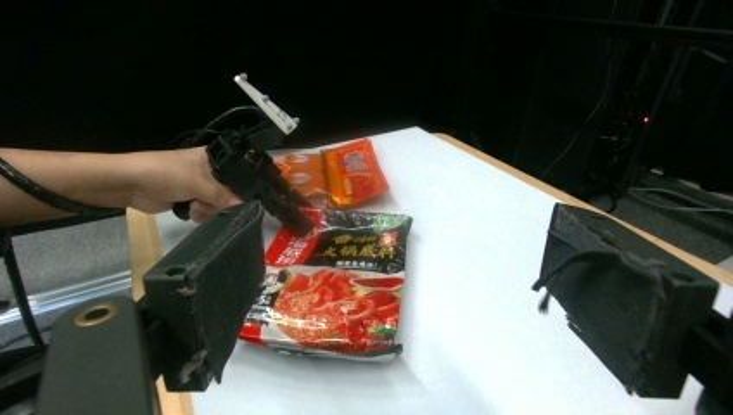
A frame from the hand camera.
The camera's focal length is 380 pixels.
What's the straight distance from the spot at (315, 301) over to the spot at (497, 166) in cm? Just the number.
44.0

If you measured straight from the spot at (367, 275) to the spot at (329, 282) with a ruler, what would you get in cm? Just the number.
3.9

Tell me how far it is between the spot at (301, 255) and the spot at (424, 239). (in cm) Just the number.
15.1

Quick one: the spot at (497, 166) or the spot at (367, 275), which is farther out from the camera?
spot at (497, 166)

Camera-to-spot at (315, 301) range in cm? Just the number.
31.3

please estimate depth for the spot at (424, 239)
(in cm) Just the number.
45.2

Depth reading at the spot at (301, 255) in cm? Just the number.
38.9

